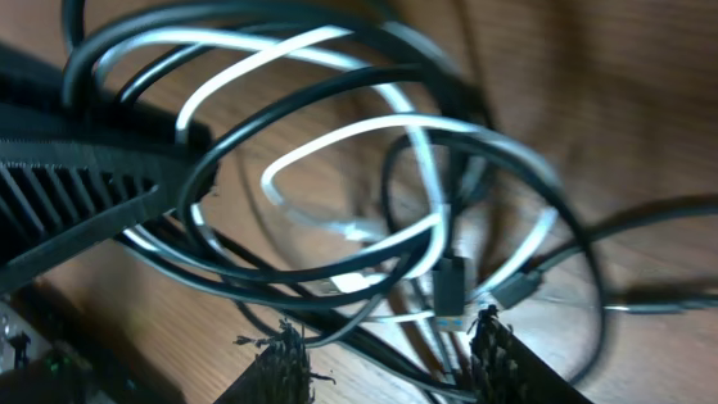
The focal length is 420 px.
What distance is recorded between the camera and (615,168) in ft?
0.517

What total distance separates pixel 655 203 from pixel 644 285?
3.2 cm

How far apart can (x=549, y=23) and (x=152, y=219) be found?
0.538 ft

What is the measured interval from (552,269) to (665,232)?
0.043 metres

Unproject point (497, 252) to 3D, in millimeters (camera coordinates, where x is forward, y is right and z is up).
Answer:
(183, 62, -22)

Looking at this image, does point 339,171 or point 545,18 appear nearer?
point 545,18

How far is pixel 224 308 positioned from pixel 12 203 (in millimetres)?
178

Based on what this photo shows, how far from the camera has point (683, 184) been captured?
147 millimetres

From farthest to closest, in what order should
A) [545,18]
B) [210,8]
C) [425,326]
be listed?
1. [425,326]
2. [545,18]
3. [210,8]

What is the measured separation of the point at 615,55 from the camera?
0.154 meters

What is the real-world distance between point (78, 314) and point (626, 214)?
414 millimetres

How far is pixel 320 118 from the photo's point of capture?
0.731 feet

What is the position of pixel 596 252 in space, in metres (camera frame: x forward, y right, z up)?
(0.164, 0.096, -0.020)

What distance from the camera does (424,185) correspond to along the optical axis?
197 millimetres

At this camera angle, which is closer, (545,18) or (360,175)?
(545,18)

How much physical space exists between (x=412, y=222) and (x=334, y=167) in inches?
2.04

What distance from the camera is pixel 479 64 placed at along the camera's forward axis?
0.180 meters

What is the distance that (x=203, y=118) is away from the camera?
0.265 m

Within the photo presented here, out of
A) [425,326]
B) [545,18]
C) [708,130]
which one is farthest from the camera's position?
[425,326]

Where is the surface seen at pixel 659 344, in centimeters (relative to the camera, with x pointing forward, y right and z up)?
(15.6, 11.8, -5.6)

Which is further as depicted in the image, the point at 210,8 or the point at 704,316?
the point at 704,316

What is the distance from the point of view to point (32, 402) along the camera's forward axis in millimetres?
304

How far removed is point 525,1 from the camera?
6.61 inches
